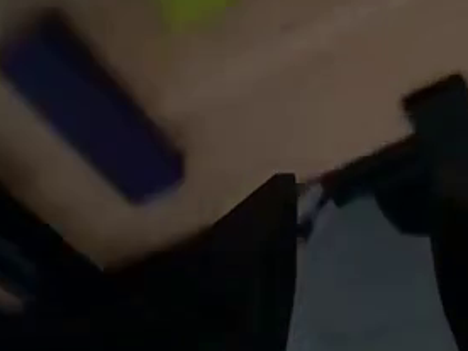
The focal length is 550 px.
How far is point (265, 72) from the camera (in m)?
0.220
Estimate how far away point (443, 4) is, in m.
0.213
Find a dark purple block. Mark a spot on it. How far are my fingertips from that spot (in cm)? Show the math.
Where the fingertips would meet: pixel (361, 195), depth ≈ 11.0 cm
Dark purple block: pixel (56, 75), depth ≈ 19.6 cm
Ahead = object depth - fingertip depth = 19.6 - 11.0 = 8.6 cm
Right of the fingertips ≈ -10.1 cm
Down from the fingertips ≈ -2.8 cm
Distance = √(ahead² + right² + down²) = √(8.6² + (-10.1)² + (-2.8)²) = 13.6 cm
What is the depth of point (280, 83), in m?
0.224
